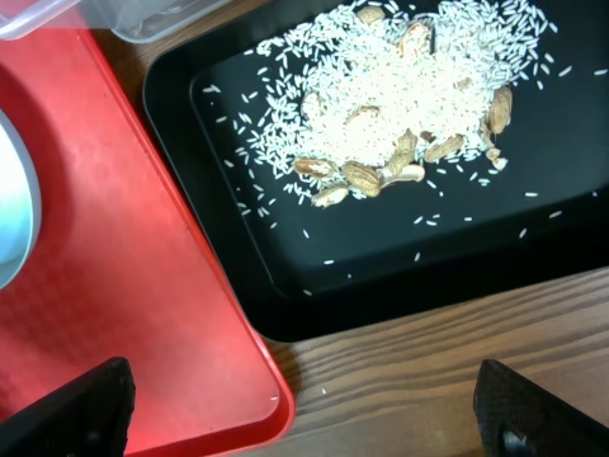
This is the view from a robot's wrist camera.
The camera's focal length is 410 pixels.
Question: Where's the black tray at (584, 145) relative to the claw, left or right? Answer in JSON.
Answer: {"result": "right"}

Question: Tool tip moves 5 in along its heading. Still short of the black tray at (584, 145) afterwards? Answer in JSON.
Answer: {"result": true}

